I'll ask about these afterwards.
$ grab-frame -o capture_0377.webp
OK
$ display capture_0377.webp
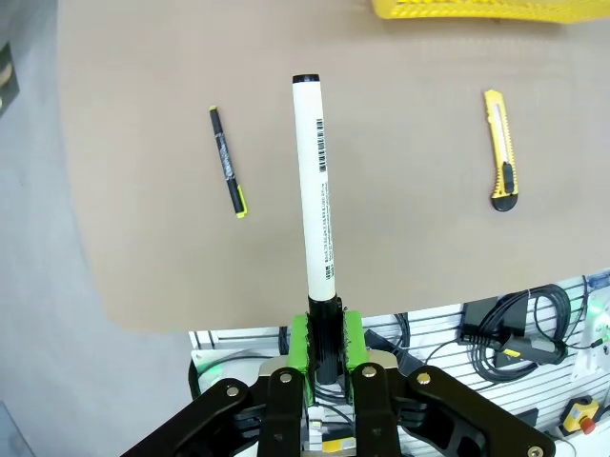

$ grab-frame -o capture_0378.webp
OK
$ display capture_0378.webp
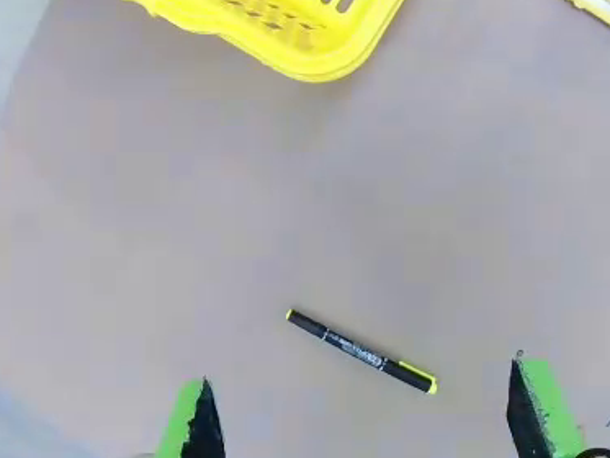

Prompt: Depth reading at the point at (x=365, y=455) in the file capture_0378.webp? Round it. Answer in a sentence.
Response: In camera coordinates, the point at (x=365, y=455) in the file capture_0378.webp has a depth of 49 cm.

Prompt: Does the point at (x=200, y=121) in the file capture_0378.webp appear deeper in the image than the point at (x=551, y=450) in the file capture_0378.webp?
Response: yes

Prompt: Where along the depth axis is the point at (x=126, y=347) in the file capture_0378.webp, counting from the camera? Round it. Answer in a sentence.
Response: The photo places the point at (x=126, y=347) in the file capture_0378.webp at a depth of 50 cm.

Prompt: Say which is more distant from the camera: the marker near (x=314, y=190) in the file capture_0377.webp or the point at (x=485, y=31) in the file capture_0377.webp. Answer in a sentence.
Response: When the marker near (x=314, y=190) in the file capture_0377.webp and the point at (x=485, y=31) in the file capture_0377.webp are compared by camera distance, the farther is the point at (x=485, y=31) in the file capture_0377.webp.

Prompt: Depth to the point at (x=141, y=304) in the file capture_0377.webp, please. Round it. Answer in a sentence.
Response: Relative to the camera, the point at (x=141, y=304) in the file capture_0377.webp sits at a depth of 46 cm.

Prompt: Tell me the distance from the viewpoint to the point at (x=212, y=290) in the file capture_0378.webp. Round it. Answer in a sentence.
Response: The camera sees the point at (x=212, y=290) in the file capture_0378.webp at a depth of 48 cm.

